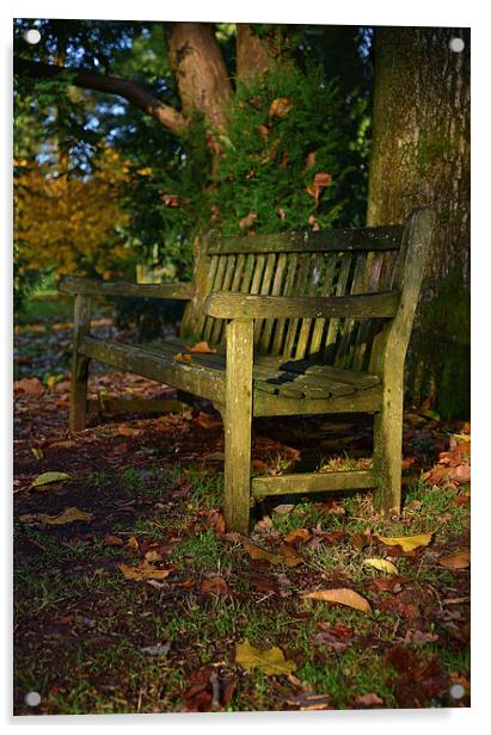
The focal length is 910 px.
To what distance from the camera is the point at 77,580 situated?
10.2 ft

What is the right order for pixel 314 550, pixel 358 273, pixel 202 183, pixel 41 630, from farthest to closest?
pixel 202 183 > pixel 358 273 > pixel 314 550 > pixel 41 630

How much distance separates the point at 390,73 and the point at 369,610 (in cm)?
332

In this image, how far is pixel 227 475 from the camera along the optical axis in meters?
3.41

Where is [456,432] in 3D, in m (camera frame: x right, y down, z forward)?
(1.12, 0.34, 4.84)

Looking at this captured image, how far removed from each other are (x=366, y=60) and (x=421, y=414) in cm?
402

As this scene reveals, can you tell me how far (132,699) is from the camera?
2.43m

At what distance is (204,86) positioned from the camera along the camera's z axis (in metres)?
6.43

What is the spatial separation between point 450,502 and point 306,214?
8.38ft

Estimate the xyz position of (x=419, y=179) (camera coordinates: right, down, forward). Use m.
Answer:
(0.98, -1.05, 5.11)

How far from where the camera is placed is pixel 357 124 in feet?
21.9

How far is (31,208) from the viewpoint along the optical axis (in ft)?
36.3

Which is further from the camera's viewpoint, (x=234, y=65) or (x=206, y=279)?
(x=234, y=65)

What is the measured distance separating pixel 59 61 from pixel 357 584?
13.8 feet

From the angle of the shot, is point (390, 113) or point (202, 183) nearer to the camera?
point (390, 113)

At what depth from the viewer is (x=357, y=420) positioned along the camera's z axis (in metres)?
5.21

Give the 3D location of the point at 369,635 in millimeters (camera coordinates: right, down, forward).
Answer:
(370, 799, 2725)

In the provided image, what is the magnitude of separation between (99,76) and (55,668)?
4984 mm

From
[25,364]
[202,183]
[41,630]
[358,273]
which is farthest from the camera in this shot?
[25,364]

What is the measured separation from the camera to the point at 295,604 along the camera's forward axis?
292 centimetres

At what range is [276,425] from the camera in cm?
516

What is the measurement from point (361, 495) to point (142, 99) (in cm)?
396
